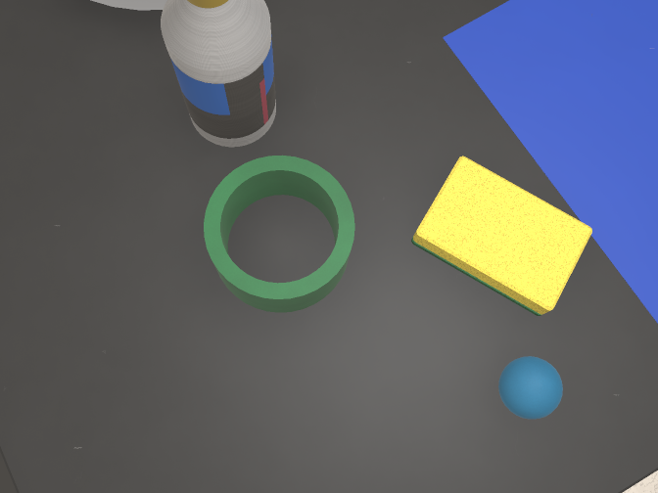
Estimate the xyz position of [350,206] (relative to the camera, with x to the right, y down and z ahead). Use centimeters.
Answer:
(1.4, -2.6, 44.8)

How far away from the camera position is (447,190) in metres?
0.477

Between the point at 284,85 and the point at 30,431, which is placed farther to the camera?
the point at 284,85

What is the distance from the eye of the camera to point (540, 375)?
43.2cm

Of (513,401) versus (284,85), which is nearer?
(513,401)

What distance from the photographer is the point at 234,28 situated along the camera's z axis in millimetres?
388

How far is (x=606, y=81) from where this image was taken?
53.4 cm

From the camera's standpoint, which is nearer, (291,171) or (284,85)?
(291,171)

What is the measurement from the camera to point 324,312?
1.565 ft

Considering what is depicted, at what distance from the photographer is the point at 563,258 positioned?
46.8 centimetres

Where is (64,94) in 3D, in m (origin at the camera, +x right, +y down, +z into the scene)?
(-0.196, -0.113, 0.512)

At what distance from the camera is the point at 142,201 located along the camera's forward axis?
493 mm

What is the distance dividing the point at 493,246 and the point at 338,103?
160mm

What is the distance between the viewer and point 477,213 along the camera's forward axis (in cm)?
47.4

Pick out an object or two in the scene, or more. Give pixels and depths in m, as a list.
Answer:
- ball [531,387]: 0.429 m
- sponge [502,237]: 0.470 m

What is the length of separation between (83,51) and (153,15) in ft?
0.196

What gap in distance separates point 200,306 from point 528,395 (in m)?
0.225

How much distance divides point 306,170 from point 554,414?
235 mm
